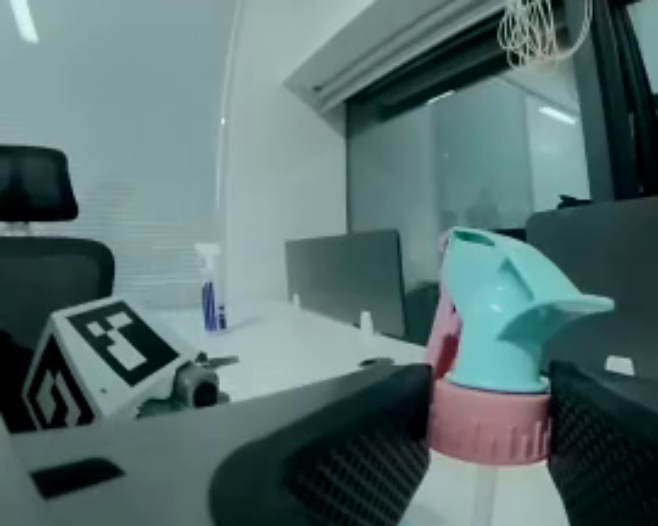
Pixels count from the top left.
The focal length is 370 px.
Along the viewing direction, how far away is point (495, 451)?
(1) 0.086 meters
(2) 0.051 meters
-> 1
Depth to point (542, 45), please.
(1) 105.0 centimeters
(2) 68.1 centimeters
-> 2
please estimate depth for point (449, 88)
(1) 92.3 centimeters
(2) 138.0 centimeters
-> 2
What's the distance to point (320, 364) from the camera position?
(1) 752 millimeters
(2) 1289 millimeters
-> 1
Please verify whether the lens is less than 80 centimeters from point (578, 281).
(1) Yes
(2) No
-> 1
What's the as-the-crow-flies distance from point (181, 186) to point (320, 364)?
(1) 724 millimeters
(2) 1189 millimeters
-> 2
